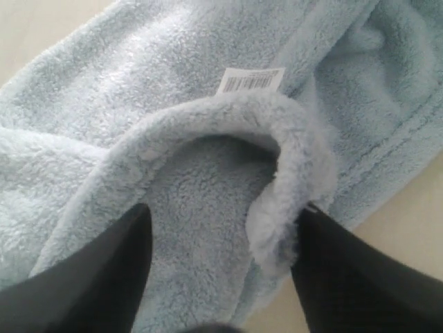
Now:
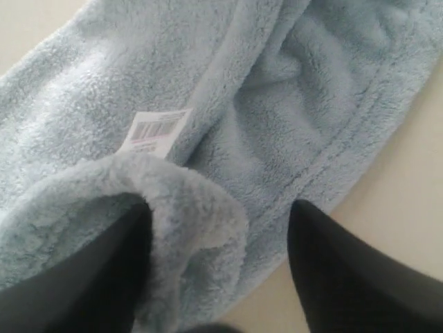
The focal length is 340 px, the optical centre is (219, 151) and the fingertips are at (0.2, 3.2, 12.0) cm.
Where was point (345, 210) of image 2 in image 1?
[420, 184]
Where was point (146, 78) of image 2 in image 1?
[231, 37]
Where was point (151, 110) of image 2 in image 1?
[237, 68]
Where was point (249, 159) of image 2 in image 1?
[326, 126]
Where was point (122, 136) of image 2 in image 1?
[204, 92]
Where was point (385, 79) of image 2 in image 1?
out of view
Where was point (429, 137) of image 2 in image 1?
out of view
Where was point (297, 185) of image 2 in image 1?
[376, 155]
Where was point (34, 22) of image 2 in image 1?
out of view
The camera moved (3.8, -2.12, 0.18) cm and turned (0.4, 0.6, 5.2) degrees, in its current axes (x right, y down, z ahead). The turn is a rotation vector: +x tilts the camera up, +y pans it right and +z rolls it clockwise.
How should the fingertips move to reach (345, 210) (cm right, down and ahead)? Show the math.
Match in image 1: (420, 184)
Lens distortion: small
Corrected for the turn = (420, 184) rotated by (-0.4, -0.6, -5.2) degrees = (418, 168)
Shift in x = 418 - 345 = 73 px
Pixels from centre = 418 - 219 = 199 px
Depth = (focal length · move right - pixels from centre · move ahead) / shift = (340 · 3.8 - 199 · 0.18) / 73 = (1292 - 35.82) / 73 = 1256.18 / 73 = 17.2 cm
Right of the camera = (x - centre x) · depth / focal length = (345 - 219) · 17.2 / 340 = 6.4 cm
Down from the camera = (y - centre y) · depth / focal length = (210 - 151) · 17.2 / 340 = 3.0 cm
From the fingertips = (right, down, depth) - fingertips = (6.4, 3.0, 17.2) - (0.2, 3.2, 12.0) = (6.2, -0.2, 5.2) cm
If I closed now, would that point be between the fingertips? no
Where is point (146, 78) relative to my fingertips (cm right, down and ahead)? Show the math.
Match in image 1: (231, 37)
Lens distortion: small
Corrected for the turn = (231, 37) rotated by (-0.4, -0.6, -5.2) degrees = (217, 39)
Shift in x = 217 - 146 = 71 px
Pixels from centre = 217 - 219 = -2 px
Depth = (focal length · move right - pixels from centre · move ahead) / shift = (340 · 3.8 - (-2) · 0.18) / 71 = (1292 - (-0.36)) / 71 = 1292.36 / 71 = 18.2 cm
Right of the camera = (x - centre x) · depth / focal length = (146 - 219) · 18.2 / 340 = -3.9 cm
Down from the camera = (y - centre y) · depth / focal length = (78 - 151) · 18.2 / 340 = -3.9 cm
From the fingertips = (right, down, depth) - fingertips = (-3.9, -3.9, 18.2) - (0.2, 3.2, 12.0) = (-4.1, -7.1, 6.2) cm
If I closed now, would that point be between the fingertips? no
